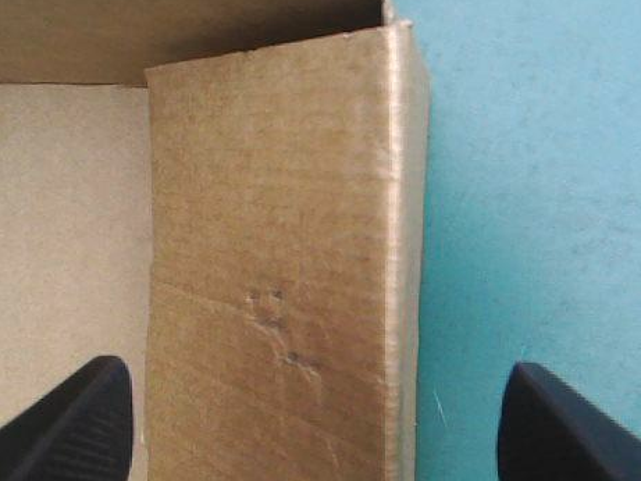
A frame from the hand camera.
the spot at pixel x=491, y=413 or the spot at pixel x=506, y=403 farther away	The spot at pixel x=491, y=413.
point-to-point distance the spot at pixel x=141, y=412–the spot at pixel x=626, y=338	17.5 cm.
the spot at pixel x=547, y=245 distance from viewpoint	23.6 cm.
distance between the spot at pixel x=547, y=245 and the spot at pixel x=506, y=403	12.9 cm.
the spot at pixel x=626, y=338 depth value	23.3 cm.
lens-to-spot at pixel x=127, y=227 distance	25.9 cm.
